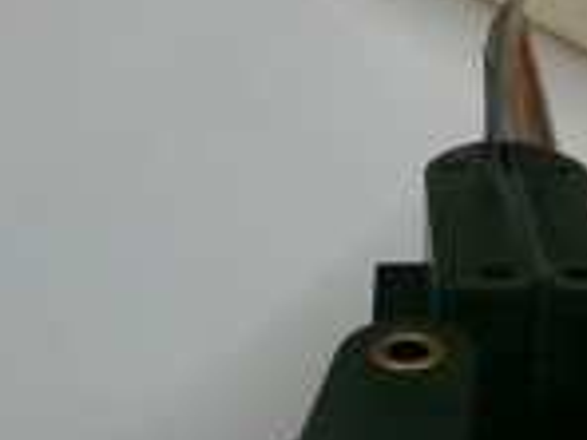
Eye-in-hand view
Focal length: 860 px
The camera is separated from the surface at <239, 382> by 27 cm.
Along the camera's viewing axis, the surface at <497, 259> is 9 cm out.
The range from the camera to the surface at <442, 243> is 10 cm.
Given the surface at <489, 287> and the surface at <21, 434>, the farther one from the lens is the surface at <21, 434>.
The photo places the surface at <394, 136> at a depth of 33 cm.
